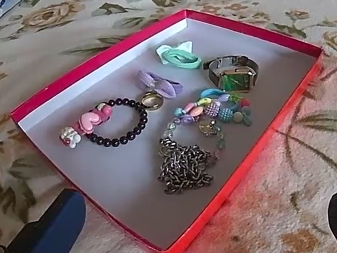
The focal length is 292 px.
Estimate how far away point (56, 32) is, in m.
0.44
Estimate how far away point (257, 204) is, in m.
0.20
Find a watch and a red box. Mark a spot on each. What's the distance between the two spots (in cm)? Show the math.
Watch: at (234, 74), depth ~ 29.7 cm
Red box: at (192, 129), depth ~ 26.6 cm
Gap across the image ~ 6.9 cm
Depth gap = 29.7 - 26.6 = 3.1 cm
Distance = sqrt(gap across the image**2 + depth gap**2) = sqrt(6.9**2 + 3.1**2) = 7.6 cm
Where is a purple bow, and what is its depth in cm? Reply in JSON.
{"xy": [158, 82], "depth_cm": 30.2}
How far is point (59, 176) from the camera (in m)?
0.24
